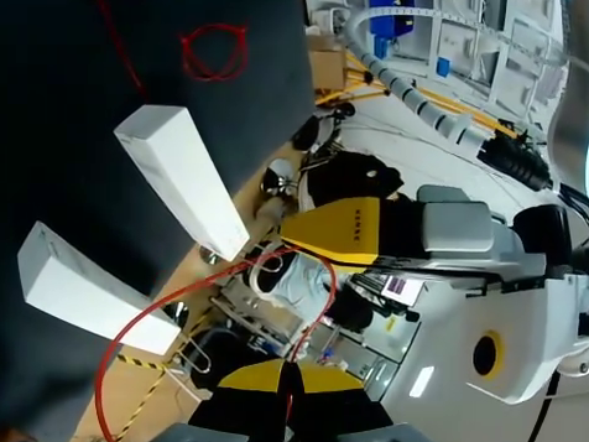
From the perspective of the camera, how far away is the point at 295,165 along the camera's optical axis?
234.1cm

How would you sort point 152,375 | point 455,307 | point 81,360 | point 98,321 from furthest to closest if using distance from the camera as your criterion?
point 455,307 > point 152,375 > point 81,360 > point 98,321

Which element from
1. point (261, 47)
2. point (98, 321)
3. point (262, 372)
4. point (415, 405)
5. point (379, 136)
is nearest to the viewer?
point (262, 372)

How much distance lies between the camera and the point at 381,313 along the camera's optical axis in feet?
10.033

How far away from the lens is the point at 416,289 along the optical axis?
2.171 metres

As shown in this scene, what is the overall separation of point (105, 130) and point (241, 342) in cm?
146.2

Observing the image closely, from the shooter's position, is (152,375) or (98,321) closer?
(98,321)

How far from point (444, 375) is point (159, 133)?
4.196 m

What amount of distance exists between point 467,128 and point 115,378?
2.047 meters

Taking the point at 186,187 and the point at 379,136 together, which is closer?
the point at 186,187

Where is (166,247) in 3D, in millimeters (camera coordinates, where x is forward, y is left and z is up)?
(446, 240, -44)

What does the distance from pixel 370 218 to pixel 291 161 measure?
7.308 ft

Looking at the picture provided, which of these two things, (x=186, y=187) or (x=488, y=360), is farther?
(x=186, y=187)

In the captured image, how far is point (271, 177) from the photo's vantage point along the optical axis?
2093 mm

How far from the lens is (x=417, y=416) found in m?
2.694

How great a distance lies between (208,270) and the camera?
6.024 ft

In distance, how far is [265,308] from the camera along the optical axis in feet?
6.340

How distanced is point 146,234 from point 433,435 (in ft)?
11.295

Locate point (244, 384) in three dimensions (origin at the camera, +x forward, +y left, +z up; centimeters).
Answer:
(7.3, 1.7, -5.4)

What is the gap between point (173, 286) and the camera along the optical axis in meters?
1.560

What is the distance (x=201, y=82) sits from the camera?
372mm

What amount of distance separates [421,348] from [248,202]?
5.064 m

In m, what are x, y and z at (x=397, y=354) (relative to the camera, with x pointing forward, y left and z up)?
(4.863, -2.301, -2.878)
